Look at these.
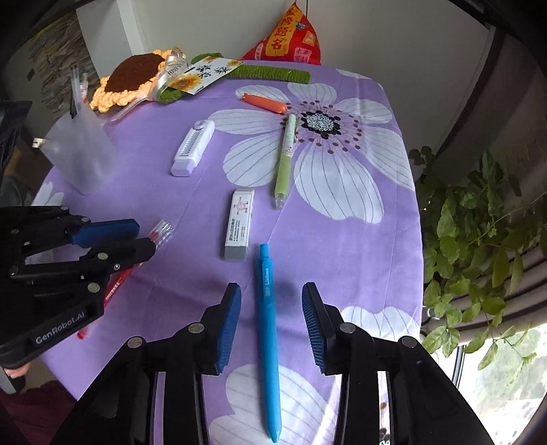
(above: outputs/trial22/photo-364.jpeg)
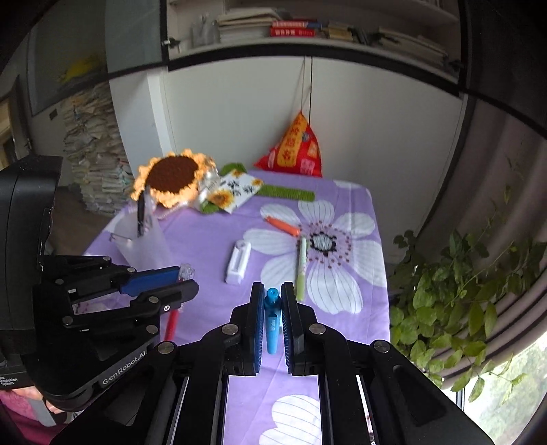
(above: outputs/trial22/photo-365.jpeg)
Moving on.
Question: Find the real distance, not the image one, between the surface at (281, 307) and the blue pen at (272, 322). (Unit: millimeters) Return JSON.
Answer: {"result_mm": 13}

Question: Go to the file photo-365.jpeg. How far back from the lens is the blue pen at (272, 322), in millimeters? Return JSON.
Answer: {"result_mm": 121}

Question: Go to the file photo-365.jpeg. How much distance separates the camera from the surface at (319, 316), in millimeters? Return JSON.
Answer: {"result_mm": 259}

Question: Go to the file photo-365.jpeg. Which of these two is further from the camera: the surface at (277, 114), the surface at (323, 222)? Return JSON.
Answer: {"result": "surface at (277, 114)"}

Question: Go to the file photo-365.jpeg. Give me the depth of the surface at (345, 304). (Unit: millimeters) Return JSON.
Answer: {"result_mm": 268}

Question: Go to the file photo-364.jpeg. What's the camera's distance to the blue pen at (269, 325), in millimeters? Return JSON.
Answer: {"result_mm": 124}

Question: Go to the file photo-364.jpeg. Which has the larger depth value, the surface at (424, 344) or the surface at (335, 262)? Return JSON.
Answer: {"result": "surface at (424, 344)"}

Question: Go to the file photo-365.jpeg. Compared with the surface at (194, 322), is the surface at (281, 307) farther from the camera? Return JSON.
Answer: {"result": false}

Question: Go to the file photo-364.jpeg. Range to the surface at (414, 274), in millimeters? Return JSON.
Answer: {"result_mm": 140}

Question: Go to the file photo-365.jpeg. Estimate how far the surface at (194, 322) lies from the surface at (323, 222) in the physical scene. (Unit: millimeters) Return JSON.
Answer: {"result_mm": 280}

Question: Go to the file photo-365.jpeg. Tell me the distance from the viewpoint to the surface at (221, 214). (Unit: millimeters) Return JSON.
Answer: {"result_mm": 406}

